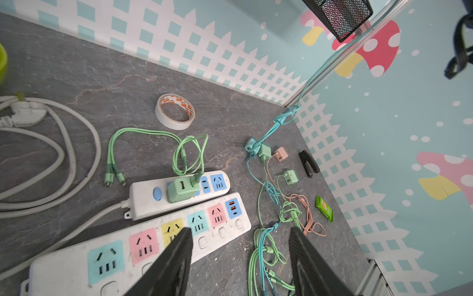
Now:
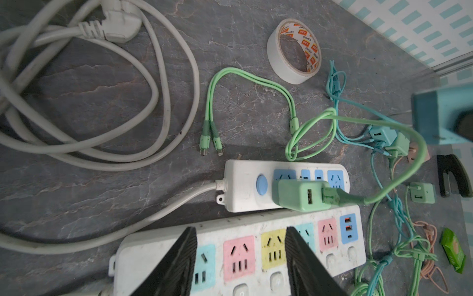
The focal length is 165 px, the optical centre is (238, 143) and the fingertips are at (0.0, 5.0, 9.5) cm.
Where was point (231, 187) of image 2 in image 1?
[132, 201]
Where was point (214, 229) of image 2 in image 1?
[120, 230]
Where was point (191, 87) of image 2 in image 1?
[94, 145]
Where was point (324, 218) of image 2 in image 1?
[212, 205]
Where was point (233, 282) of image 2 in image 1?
[141, 263]
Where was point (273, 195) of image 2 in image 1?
[167, 198]
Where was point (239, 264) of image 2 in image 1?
[144, 249]
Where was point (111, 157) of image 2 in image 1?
[18, 205]
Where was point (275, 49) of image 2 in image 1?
[159, 112]
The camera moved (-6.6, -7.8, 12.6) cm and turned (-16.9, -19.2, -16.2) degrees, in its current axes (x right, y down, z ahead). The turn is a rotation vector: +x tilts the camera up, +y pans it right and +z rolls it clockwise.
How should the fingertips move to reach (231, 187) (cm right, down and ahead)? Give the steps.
Match in image 1: (132, 201)
Lens distortion: small
Without the rotation = (132, 201) rotated by (16.9, 19.2, 16.2) degrees = (197, 127)
Disparity in y = 127 - 187 = -60 px
Pixels from centre = 127 - 143 = -16 px
Depth = (focal length * move down - pixels from centre * move ahead) / disparity = (165 * (-7.8) - (-16) * 12.6) / (-60) = (-1287 - (-201.6)) / (-60) = -1085.4 / (-60) = 18.1 cm
Right of the camera: about -0.8 cm
Down from the camera: about 4.5 cm
From the fingertips = (right, down, depth) - fingertips = (-0.8, 4.5, 18.1) - (0.0, 5.0, 9.5) = (-0.8, -0.5, 8.6) cm
Between the fingers? no
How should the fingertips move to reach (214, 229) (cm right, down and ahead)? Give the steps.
Match in image 1: (120, 230)
Lens distortion: small
Without the rotation = (120, 230) rotated by (16.9, 19.2, 16.2) degrees = (186, 146)
Disparity in y = 146 - 229 = -83 px
Pixels from centre = 146 - 143 = 3 px
Depth = (focal length * move down - pixels from centre * move ahead) / disparity = (165 * (-7.8) - 3 * 12.6) / (-83) = (-1287 - 37.8) / (-83) = -1324.8 / (-83) = 16.0 cm
Right of the camera: about -2.3 cm
Down from the camera: about 7.8 cm
From the fingertips = (right, down, depth) - fingertips = (-2.3, 7.8, 16.0) - (0.0, 5.0, 9.5) = (-2.3, 2.8, 6.5) cm
Between the fingers? no
